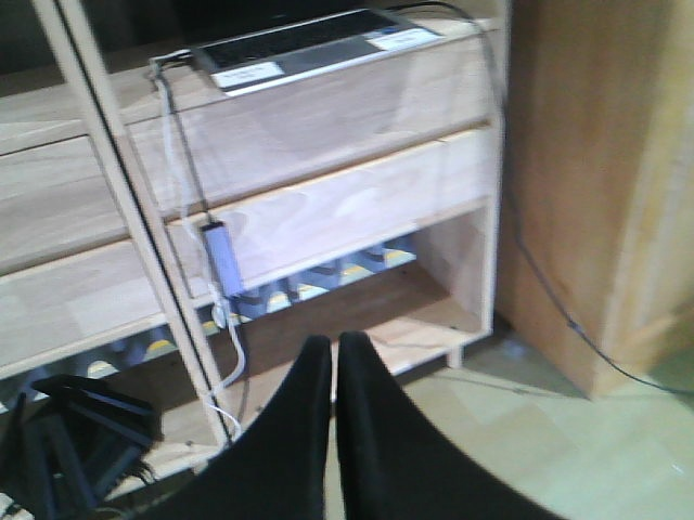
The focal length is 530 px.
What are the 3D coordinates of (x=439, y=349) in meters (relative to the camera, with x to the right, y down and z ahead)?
(0.230, 0.243, 1.176)

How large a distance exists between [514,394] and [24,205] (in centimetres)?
101.0

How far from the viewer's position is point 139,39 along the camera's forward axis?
0.93 metres

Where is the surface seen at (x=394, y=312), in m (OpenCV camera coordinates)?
(0.142, 0.176, 1.271)

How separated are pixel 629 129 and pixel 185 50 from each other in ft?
2.24

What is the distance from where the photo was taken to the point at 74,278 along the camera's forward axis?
75.2cm

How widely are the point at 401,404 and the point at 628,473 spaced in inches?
45.24

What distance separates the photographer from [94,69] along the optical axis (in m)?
0.64

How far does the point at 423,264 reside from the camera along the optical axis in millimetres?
1394

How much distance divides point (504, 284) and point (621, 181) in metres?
0.47

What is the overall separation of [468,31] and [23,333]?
778 mm

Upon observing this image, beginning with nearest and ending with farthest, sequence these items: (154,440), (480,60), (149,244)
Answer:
(149,244) < (480,60) < (154,440)

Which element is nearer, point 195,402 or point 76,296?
point 76,296

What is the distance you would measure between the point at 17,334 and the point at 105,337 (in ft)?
0.38

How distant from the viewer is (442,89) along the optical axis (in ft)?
2.73

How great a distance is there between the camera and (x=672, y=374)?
1176 mm

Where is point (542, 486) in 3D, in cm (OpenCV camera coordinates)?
(39.0, 46.6, 101.5)

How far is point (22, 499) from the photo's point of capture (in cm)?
95.8

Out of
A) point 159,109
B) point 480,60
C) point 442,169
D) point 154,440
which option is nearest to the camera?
point 159,109

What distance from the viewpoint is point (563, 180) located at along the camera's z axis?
99.4cm

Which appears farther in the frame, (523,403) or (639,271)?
(523,403)

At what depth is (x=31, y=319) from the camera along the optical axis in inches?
29.84
